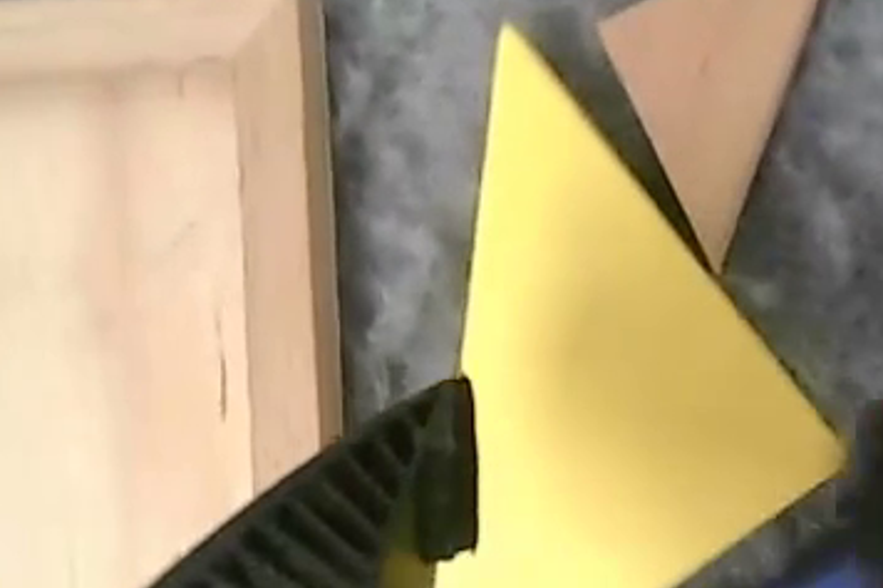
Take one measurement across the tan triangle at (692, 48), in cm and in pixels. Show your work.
Actual size: about 2.4 cm
Edges: (609, 17), (790, 85)
Size in the image = sqrt((790 - 609)^2 + (85 - 17)^2) = 193 px
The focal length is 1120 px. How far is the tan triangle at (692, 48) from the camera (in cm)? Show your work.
Depth = focal length * actual size / size in the image = 1120 * 2.4 / 193 = 13.9 cm
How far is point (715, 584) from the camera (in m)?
0.15
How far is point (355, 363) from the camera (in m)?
0.15
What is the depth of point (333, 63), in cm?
15.5
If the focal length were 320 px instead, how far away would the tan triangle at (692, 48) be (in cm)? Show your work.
Depth = focal length * actual size / size in the image = 320 * 2.4 / 193 = 4.0 cm
